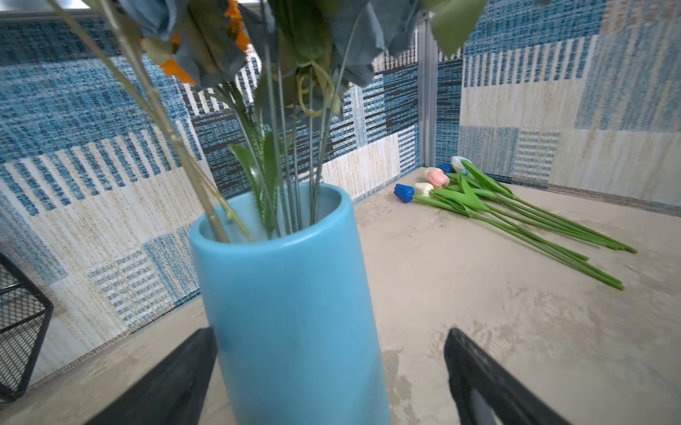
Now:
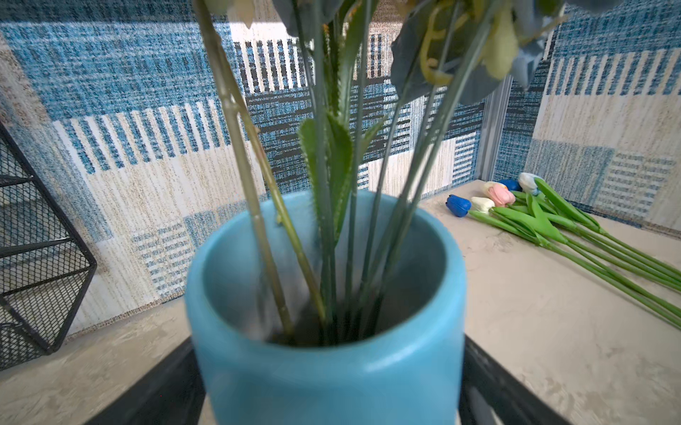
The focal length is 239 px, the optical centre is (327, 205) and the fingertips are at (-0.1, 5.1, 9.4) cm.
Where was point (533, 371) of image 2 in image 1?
[463, 319]
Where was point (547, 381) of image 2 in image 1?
[473, 325]
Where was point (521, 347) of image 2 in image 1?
[454, 302]
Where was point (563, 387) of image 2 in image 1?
[484, 326]
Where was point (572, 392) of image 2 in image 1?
[490, 328]
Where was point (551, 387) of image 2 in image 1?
[476, 328]
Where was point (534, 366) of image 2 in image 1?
[464, 315]
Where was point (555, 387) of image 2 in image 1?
[479, 327]
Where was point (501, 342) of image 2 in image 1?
[440, 302]
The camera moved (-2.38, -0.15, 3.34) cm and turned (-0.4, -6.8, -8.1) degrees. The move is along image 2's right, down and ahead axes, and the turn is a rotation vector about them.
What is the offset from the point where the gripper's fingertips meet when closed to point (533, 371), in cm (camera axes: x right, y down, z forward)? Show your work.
Match in image 1: (463, 319)
Lens distortion: small
Without the rotation = (463, 319) rotated by (0.4, 6.8, 8.1) degrees = (483, 347)
Disparity in x = 483 - 533 = -50 px
Pixels from centre = 483 - 327 = 156 px
Depth = (focal length × move right - pixels from centre × move ahead) / disparity = (239 × (-2.38) - 156 × 3.34) / (-50) = (-568.82 - 521.04) / (-50) = -1089.86 / (-50) = 21.8 cm
Right of the camera ≈ 18.9 cm
Down from the camera ≈ 14.2 cm
Offset = (right, down, depth) - fingertips = (18.9, 14.2, 21.8) - (-0.1, 5.1, 9.4) = (19.0, 9.1, 12.4) cm
Between the fingers? no
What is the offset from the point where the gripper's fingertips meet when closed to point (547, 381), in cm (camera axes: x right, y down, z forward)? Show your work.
Match in image 1: (473, 325)
Lens distortion: small
Without the rotation = (473, 325) rotated by (0.4, 6.8, 8.1) degrees = (494, 355)
Disparity in x = 494 - 547 = -53 px
Pixels from centre = 494 - 327 = 167 px
Depth = (focal length × move right - pixels from centre × move ahead) / disparity = (239 × (-2.38) - 167 × 3.34) / (-53) = (-568.82 - 557.78) / (-53) = -1126.6 / (-53) = 21.3 cm
Right of the camera ≈ 19.7 cm
Down from the camera ≈ 14.8 cm
Offset = (right, down, depth) - fingertips = (19.7, 14.8, 21.3) - (-0.1, 5.1, 9.4) = (19.8, 9.7, 11.9) cm
Between the fingers? no
